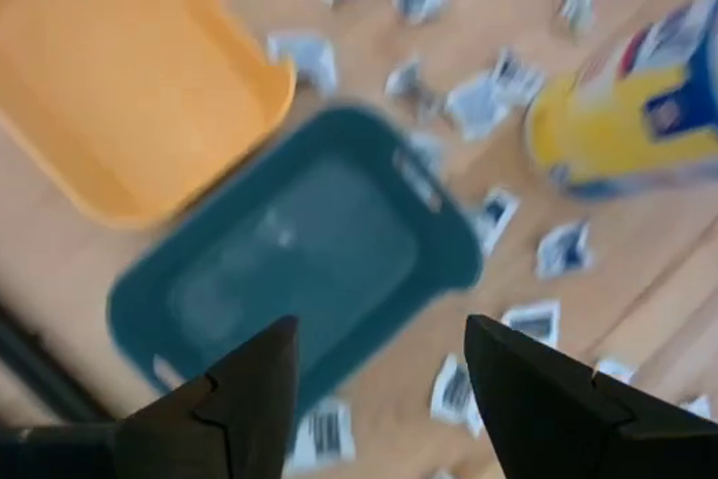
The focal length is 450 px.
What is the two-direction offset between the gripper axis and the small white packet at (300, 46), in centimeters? 4 cm to the left, then 9 cm up
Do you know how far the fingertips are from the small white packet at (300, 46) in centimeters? 28 cm
